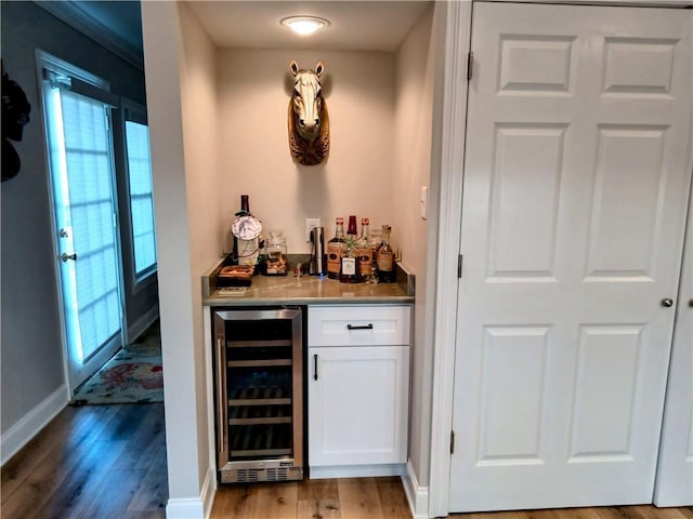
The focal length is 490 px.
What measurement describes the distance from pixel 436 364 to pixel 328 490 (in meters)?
0.83

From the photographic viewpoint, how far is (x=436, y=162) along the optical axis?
1.84 meters

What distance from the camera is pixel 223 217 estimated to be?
257cm

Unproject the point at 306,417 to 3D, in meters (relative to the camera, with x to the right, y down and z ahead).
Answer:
(-0.18, 0.72, 2.23)

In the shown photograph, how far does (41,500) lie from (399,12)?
8.34 feet

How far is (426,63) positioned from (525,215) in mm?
713

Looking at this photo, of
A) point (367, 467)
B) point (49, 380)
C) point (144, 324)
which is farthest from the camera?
point (144, 324)

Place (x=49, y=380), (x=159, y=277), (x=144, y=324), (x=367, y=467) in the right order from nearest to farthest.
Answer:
1. (x=159, y=277)
2. (x=367, y=467)
3. (x=49, y=380)
4. (x=144, y=324)

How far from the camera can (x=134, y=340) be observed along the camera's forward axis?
13.6ft

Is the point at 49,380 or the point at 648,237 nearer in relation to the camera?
the point at 648,237

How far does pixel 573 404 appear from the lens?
2.04 m

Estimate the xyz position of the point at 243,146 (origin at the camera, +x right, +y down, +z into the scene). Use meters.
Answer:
(-0.54, -0.59, 2.55)

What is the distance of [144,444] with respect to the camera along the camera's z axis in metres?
2.57

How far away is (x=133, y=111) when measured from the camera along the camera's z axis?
418cm

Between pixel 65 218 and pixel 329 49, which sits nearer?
pixel 329 49

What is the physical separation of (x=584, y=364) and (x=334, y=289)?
3.61 ft

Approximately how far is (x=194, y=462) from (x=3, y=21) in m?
2.26

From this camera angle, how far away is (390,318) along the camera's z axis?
217 cm

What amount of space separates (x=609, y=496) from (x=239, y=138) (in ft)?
7.90

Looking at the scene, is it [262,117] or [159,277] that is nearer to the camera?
[159,277]

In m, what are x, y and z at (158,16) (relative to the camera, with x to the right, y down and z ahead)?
(-0.64, -0.83, 1.67)

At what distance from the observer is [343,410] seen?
87.5 inches

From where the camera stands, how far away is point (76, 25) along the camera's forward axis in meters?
3.08
